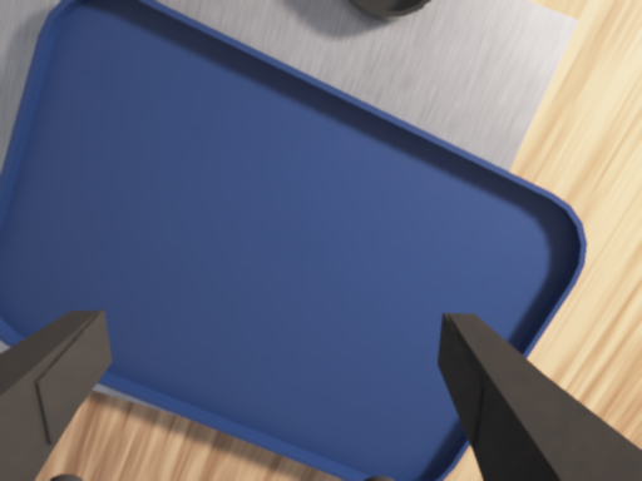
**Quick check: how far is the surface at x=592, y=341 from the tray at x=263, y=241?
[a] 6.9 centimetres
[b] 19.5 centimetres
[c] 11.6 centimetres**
b

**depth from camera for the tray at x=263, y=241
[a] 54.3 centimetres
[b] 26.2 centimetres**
b

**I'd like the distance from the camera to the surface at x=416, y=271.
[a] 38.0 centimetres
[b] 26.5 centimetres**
b

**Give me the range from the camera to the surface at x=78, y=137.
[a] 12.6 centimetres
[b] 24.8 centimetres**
b

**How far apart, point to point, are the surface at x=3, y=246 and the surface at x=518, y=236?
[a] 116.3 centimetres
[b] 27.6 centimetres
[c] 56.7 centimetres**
b

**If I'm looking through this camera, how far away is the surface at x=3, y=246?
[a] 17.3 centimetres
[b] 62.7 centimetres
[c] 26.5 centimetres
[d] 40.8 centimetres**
c

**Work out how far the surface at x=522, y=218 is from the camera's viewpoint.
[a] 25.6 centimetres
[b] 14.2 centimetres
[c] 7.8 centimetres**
a

